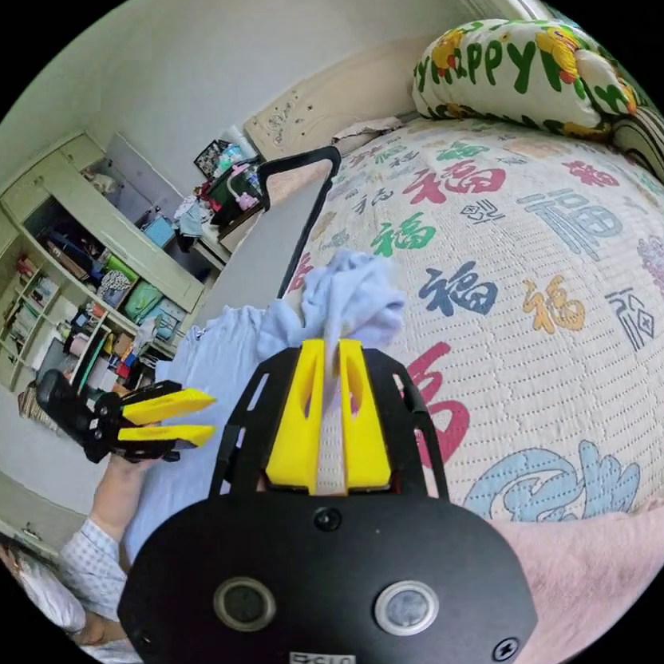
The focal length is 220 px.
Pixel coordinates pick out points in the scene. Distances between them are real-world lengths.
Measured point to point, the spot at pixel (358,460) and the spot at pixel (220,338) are 48 cm apart.
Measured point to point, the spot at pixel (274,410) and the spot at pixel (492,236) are 32 cm apart.
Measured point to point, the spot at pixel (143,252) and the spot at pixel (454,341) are 273 cm apart.
